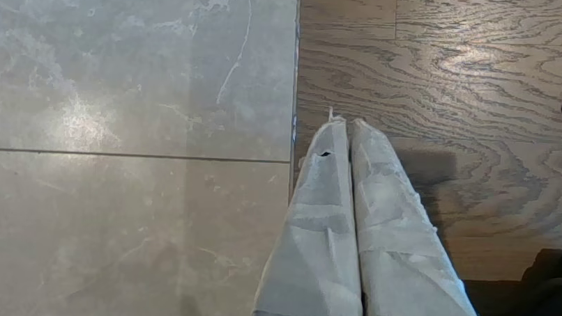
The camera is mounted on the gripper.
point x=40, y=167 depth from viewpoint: 63.0 centimeters
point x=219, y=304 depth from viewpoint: 60.5 centimeters
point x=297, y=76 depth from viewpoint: 60.1 centimeters
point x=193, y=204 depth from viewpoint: 60.8 centimeters
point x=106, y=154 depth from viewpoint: 61.9 centimeters
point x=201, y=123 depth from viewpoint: 60.9 centimeters
